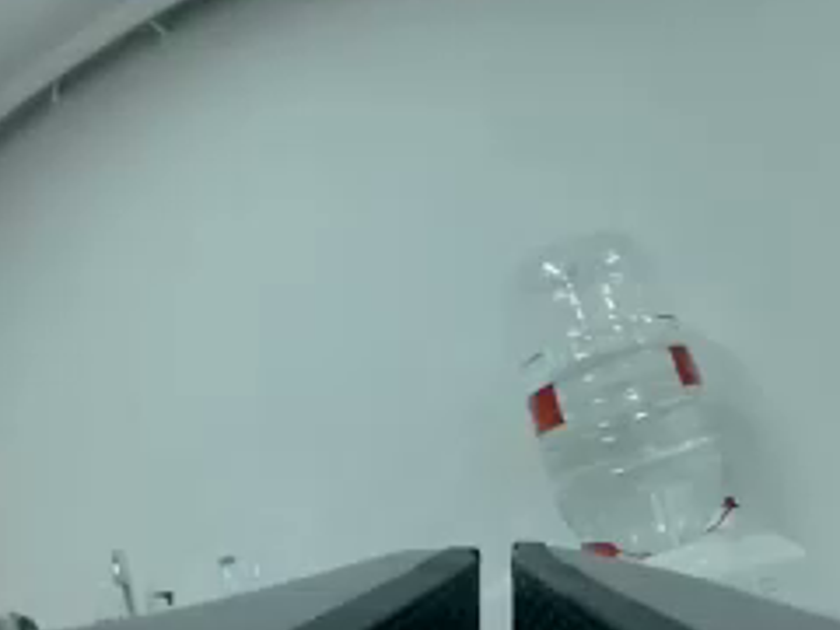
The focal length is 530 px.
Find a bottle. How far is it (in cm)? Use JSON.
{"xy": [617, 411], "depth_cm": 65.2}
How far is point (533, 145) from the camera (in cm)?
113.0
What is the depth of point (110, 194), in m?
1.398
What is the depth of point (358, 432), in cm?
99.7
